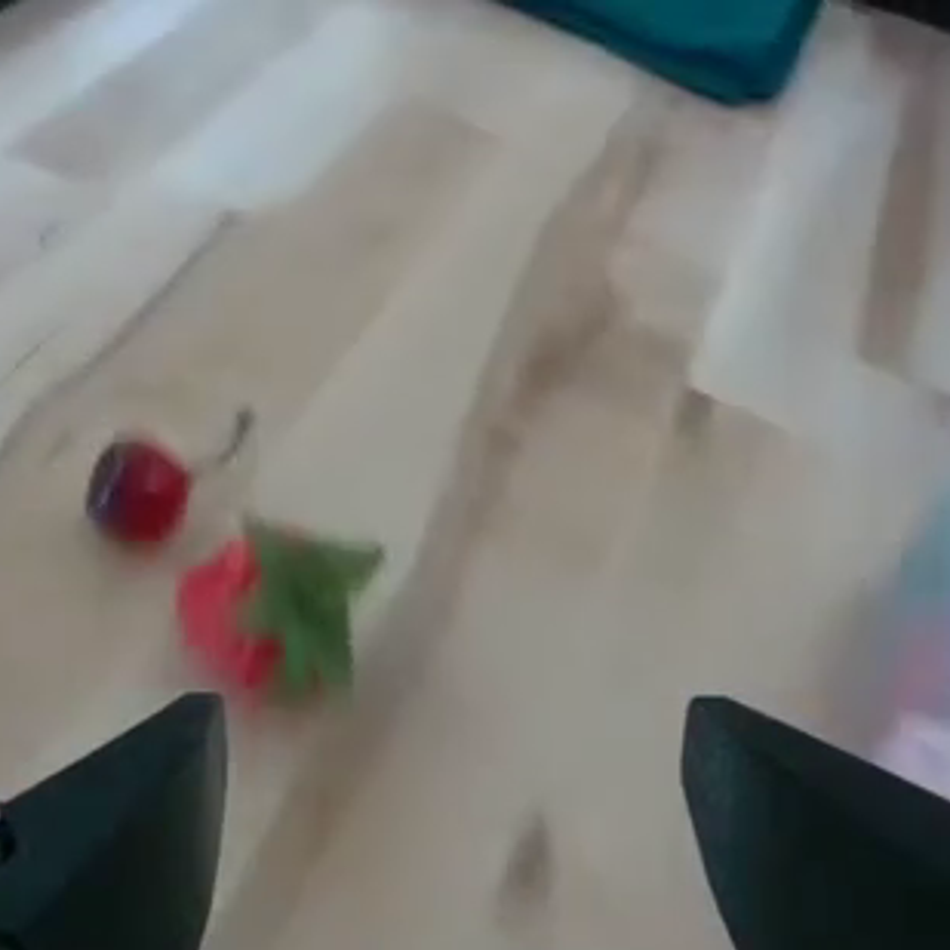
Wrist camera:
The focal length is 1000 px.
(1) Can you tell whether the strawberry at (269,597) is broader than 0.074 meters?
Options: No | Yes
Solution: No
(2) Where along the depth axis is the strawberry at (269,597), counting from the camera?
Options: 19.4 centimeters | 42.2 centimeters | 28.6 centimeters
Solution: 19.4 centimeters
